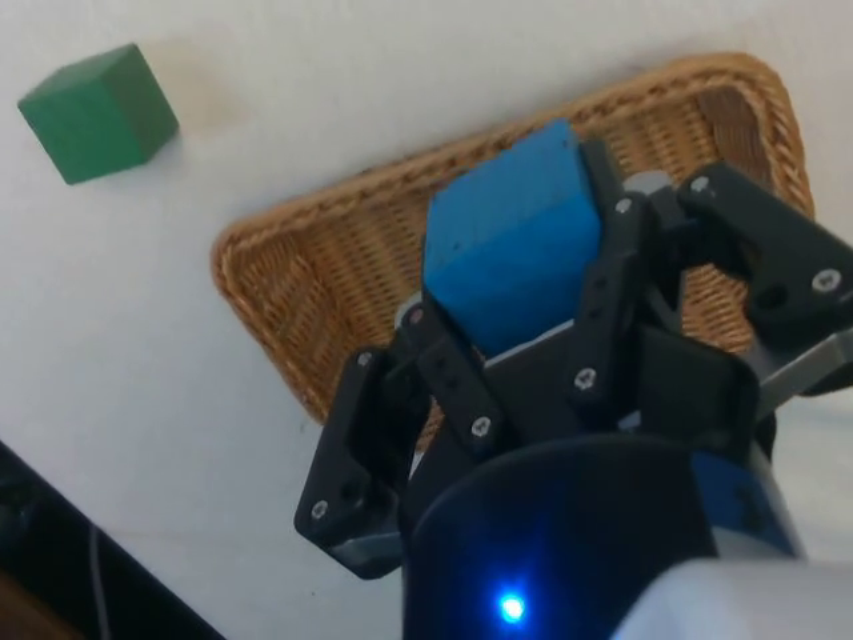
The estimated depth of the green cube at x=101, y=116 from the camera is 15.9 in.
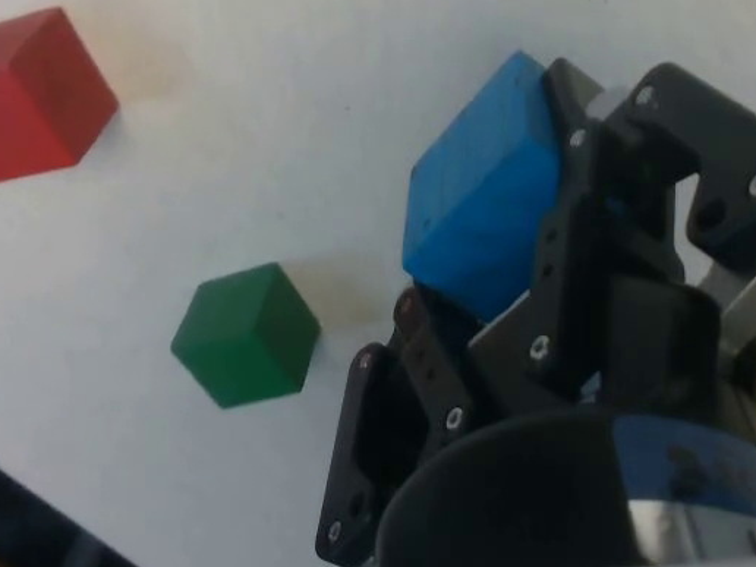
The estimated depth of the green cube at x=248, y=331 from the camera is 16.6 in.
